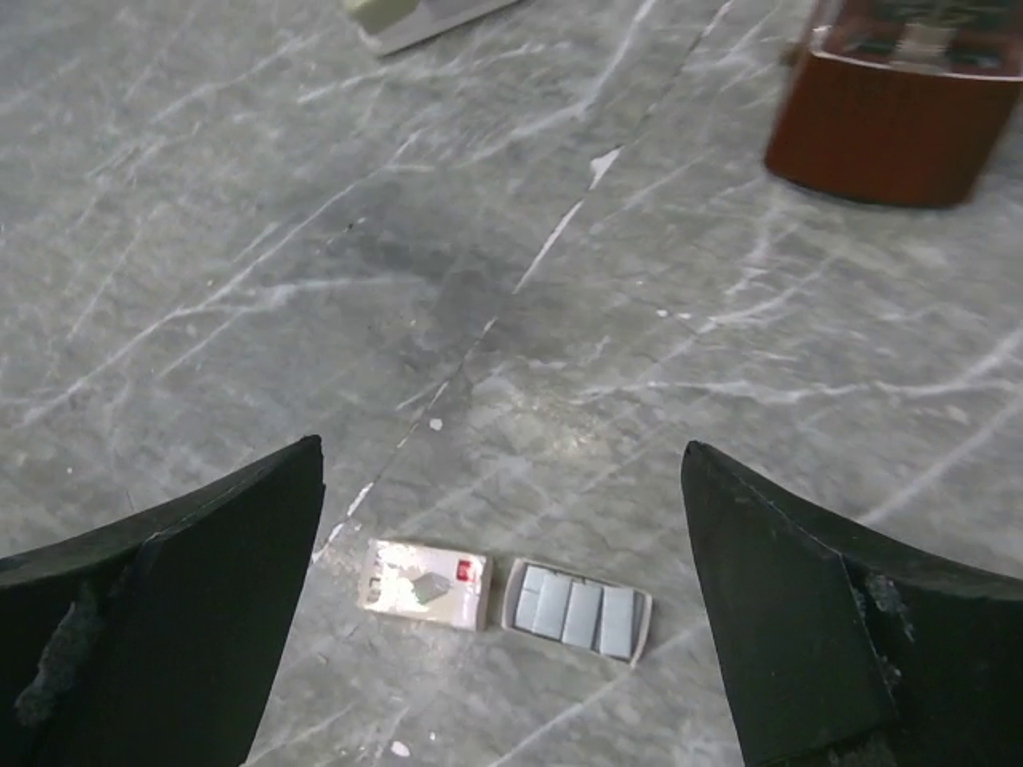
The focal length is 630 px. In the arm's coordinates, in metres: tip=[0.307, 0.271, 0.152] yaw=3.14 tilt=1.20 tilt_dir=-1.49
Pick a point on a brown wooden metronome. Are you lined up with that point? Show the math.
Brown wooden metronome: at (903, 87)
Spot straight below the gripper: (580, 520)
Offset right in the picture: about 0.141 m
Offset up in the picture: about 0.157 m
Picture right, in the arm's axes = (cos(yaw), sin(yaw)) = (cos(3.14), sin(3.14)) = (-1.000, 0.002)
Picture up, in the arm's axes = (-sin(yaw), cos(yaw)) = (-0.002, -1.000)
Move = offset right * picture right + offset up * picture up = 0.141 * (-1.000, 0.002) + 0.157 * (-0.002, -1.000) = (-0.141, -0.157) m
New position = tip + move = (0.307, 0.271) + (-0.141, -0.157) = (0.166, 0.114) m
Distance to move = sqrt((-0.141)^2 + (-0.157)^2) = 0.211 m
Lined up (within 0.02 m)? 0.211 >= 0.02, so no
